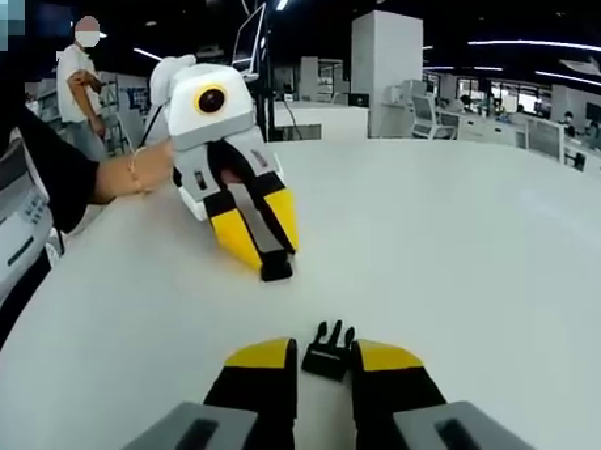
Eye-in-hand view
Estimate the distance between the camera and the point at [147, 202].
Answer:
35.9 centimetres.
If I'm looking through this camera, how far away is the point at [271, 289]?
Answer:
20.1 centimetres.
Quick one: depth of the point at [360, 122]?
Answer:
192.5 centimetres.
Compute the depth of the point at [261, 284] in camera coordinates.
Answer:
20.8 centimetres.
